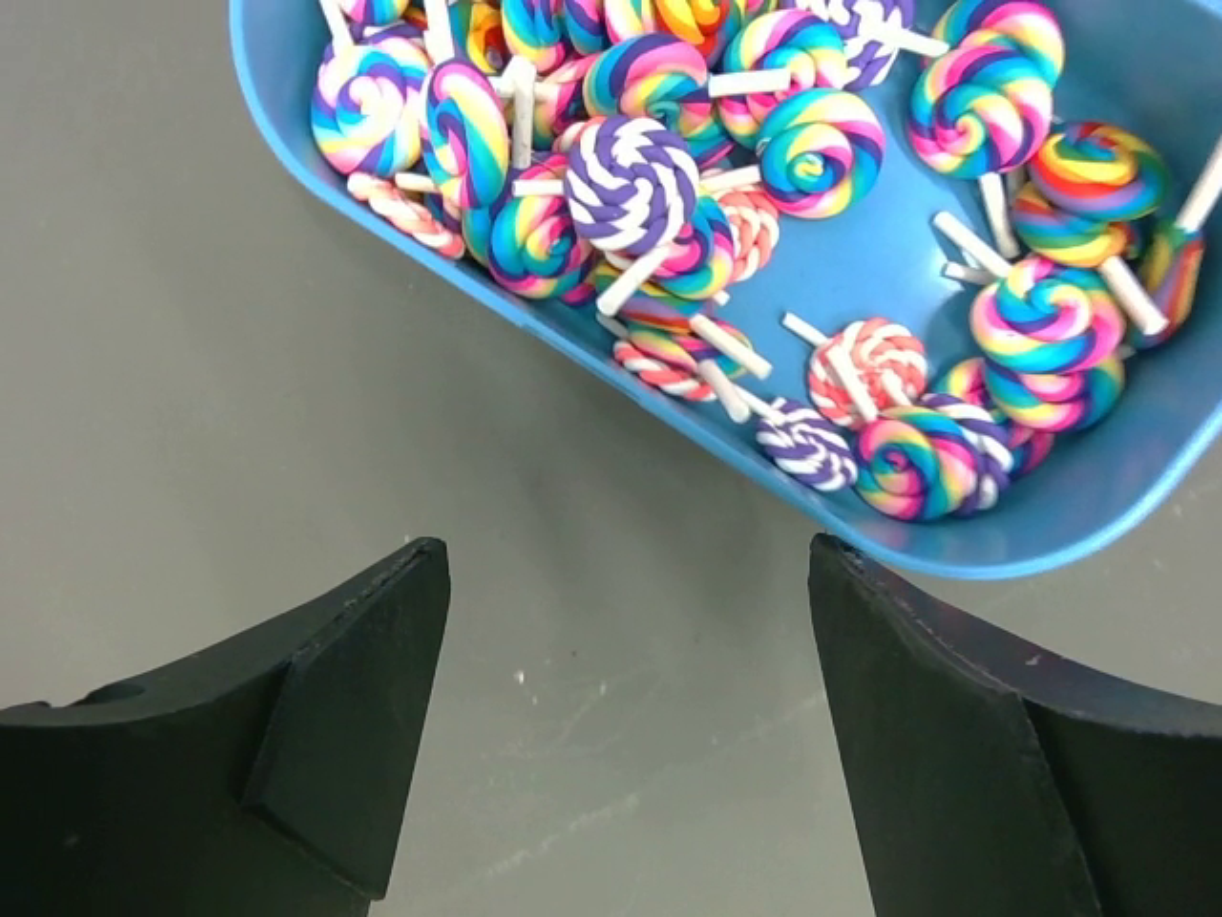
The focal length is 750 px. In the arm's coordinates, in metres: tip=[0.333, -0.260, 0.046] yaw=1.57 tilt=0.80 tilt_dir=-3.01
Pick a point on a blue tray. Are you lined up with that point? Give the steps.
Blue tray: pixel (1142, 71)
Where the gripper would land if it went straight down: (645, 528)
Error right in the image ~ 0.109 m
Error up in the image ~ 0.101 m
Image right, in the arm's axes = (cos(yaw), sin(yaw)) = (cos(1.57), sin(1.57)) = (0.001, 1.000)
Image up, in the arm's axes = (-sin(yaw), cos(yaw)) = (-1.000, 0.001)
Move = error right * image right + error up * image up = 0.109 * (0.001, 1.000) + 0.101 * (-1.000, 0.001) = (-0.101, 0.109) m
Target = tip + move = (0.333, -0.260) + (-0.101, 0.109) = (0.232, -0.151) m
Distance to move = sqrt((-0.101)**2 + 0.109**2) = 0.149 m
Lined up (within 0.02 m)? 0.149 >= 0.02, so no
